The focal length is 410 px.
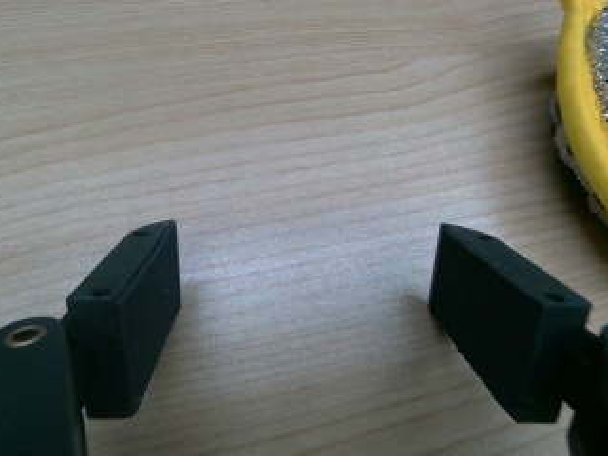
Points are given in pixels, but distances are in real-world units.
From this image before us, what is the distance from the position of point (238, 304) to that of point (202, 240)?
0.072 ft

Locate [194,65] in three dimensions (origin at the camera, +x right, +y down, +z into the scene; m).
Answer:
(-0.041, -0.060, 0.150)

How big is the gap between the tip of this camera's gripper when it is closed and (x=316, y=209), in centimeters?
1.7

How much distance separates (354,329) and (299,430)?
0.028 metres

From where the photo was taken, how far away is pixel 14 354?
0.052 m

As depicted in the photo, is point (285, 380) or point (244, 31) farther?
point (244, 31)

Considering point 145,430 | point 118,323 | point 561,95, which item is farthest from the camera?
point 561,95

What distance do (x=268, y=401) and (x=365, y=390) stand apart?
24 mm

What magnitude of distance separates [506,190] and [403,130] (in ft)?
0.122

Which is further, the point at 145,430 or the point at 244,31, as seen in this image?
the point at 244,31

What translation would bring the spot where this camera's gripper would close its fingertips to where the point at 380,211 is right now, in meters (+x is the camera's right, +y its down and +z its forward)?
(0.023, -0.012, 0.012)

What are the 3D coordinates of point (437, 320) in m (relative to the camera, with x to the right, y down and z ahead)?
(0.035, 0.024, 0.111)

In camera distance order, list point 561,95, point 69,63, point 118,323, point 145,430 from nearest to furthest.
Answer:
point 118,323
point 145,430
point 561,95
point 69,63

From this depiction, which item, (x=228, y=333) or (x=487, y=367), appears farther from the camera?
(x=228, y=333)

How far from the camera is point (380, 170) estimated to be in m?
0.134

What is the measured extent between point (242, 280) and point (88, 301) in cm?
5.5

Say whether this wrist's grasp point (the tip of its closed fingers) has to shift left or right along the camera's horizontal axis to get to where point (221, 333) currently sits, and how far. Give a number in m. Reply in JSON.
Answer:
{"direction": "left", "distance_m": 0.021}

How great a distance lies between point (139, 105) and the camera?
0.139m

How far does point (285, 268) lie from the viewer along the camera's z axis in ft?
0.377

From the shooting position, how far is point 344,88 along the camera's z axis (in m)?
0.150

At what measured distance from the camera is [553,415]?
72 mm

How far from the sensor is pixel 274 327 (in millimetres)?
107

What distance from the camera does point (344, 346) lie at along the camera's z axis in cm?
10.6

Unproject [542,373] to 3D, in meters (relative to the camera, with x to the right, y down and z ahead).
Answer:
(0.038, 0.024, 0.070)

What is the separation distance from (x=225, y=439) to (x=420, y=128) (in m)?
0.112

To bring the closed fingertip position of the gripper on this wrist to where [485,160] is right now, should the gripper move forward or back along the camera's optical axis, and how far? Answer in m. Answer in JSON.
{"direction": "forward", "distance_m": 0.025}

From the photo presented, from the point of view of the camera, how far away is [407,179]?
133 mm
